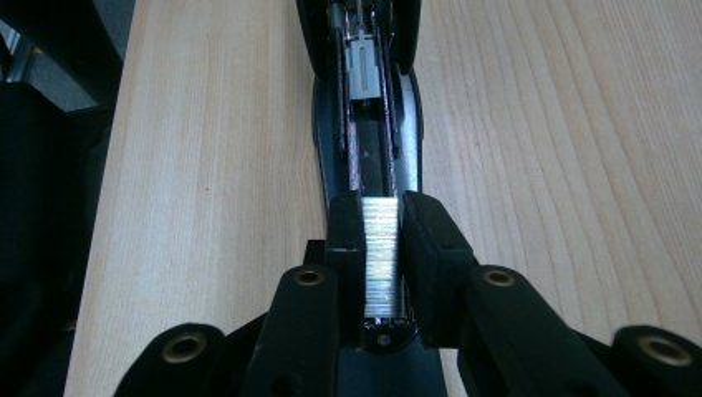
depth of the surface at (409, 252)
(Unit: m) around 0.090 metres
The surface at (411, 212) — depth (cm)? around 9.1 centimetres
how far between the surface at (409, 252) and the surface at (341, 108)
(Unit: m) around 0.075 metres
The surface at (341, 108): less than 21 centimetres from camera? yes
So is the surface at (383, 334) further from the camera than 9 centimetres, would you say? yes
